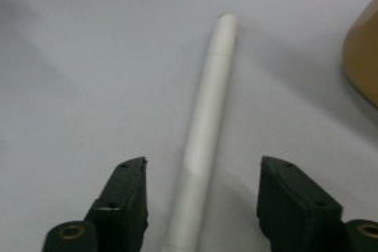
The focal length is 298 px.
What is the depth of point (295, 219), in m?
0.071
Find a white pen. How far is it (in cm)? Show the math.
Position in the image: (199, 154)
Opposite edges: (182, 167), (210, 172)
Size in pixels = √((210 - 182)² + (172 - 167)²) = 28 px
Real size ≈ 1.2 cm
Distance from the camera = focal length · real size / size in pixels = 298 · 1.2 / 28 = 12.8 cm
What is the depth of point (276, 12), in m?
0.163
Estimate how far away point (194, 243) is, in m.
0.115
